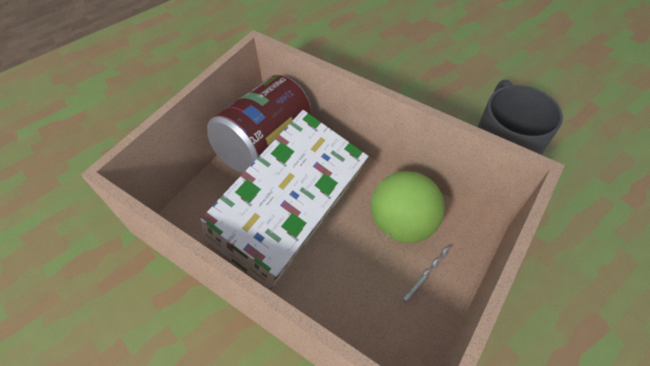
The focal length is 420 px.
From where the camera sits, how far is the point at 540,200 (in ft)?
1.238

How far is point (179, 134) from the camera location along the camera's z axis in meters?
0.481

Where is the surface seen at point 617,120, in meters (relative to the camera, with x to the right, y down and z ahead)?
(0.406, -0.087, 0.585)

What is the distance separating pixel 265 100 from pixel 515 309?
350 mm

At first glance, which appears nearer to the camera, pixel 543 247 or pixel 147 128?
pixel 147 128

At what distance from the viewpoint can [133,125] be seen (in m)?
0.598

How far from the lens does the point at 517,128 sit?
553mm

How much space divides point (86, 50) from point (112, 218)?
34.3 cm

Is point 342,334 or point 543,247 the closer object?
point 342,334

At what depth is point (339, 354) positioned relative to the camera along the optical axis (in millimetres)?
309

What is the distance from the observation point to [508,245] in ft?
1.289

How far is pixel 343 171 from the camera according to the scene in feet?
1.516

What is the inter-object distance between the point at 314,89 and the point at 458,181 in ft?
0.670

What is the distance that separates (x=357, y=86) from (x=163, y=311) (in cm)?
32.1

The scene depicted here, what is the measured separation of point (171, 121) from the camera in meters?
0.460

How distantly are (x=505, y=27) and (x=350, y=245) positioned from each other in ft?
1.576

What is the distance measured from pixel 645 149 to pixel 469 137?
0.994ft

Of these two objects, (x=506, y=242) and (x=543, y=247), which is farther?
(x=543, y=247)

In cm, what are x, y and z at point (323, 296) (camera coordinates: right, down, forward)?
(-0.2, 12.2, 45.2)

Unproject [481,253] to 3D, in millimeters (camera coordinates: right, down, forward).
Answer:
(176, 80, 476)

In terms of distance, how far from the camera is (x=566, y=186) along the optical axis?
0.527 meters
